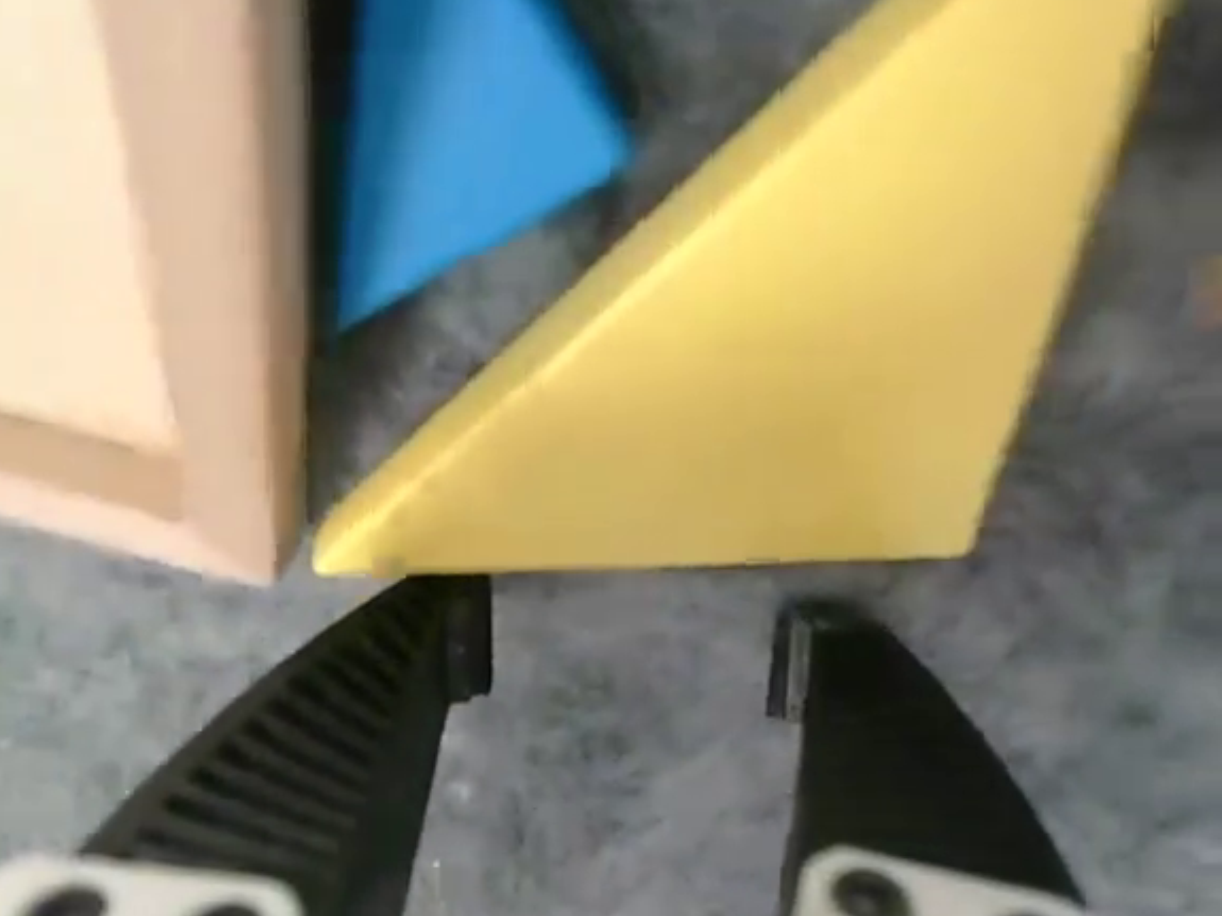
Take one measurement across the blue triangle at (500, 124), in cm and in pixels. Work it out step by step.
Physical size ≈ 2.7 cm
Opposite edges: (347, 119), (621, 129)
Apparent size = sqrt((621 - 347)^2 + (129 - 119)^2) = 274 px
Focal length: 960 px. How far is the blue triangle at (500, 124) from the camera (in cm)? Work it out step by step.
Distance = focal length * physical size / apparent size = 960 * 2.7 / 274 = 9.5 cm
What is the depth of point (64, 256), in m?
0.113
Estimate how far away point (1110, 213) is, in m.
0.093
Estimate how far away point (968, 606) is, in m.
0.124
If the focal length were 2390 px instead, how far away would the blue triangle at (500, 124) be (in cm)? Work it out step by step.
Distance = focal length * physical size / apparent size = 2390 * 2.7 / 274 = 23.6 cm
